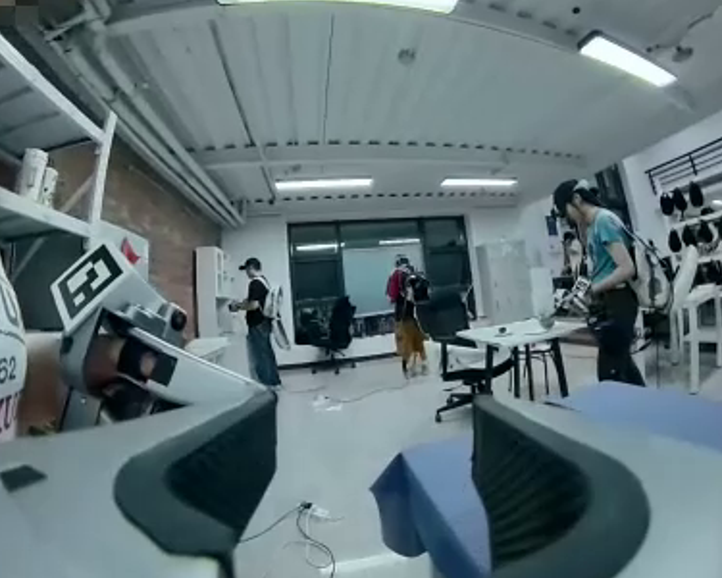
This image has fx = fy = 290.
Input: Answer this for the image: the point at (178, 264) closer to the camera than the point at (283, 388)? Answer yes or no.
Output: yes
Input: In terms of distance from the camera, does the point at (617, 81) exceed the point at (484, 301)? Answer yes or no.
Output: no
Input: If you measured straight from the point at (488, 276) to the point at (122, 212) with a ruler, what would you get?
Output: 482 centimeters
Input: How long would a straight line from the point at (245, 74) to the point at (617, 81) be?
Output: 347 centimeters
